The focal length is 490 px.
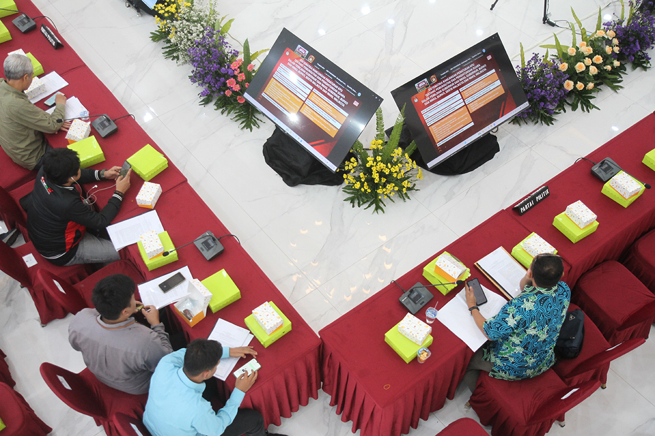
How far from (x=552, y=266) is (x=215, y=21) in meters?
4.44

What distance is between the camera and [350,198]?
4.58 meters

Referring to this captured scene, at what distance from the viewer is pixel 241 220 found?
179 inches

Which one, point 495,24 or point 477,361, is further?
point 495,24

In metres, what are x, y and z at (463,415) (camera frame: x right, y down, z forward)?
(0.95, 1.39, 3.48)

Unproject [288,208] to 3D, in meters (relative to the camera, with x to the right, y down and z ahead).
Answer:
(-0.37, -0.08, 4.60)

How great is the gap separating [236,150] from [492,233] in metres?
2.67

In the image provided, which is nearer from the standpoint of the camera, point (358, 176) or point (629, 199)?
point (629, 199)

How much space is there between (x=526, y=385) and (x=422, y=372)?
730mm

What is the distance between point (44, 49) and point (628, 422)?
5921 mm

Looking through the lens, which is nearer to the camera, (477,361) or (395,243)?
(477,361)

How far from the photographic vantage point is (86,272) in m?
3.82

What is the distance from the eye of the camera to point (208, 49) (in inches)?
201

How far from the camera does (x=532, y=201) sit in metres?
3.65

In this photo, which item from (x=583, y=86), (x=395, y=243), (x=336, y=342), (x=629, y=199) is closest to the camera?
(x=336, y=342)

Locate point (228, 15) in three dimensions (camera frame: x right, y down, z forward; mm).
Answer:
(-1229, -2519, 6141)

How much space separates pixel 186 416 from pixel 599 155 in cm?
359

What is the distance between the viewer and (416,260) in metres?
4.27

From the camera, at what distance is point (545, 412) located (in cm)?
283

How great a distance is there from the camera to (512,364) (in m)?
3.01

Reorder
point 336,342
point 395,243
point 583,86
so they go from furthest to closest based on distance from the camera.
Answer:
point 583,86
point 395,243
point 336,342

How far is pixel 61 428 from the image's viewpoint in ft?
11.3

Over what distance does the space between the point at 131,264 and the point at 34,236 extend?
68 centimetres
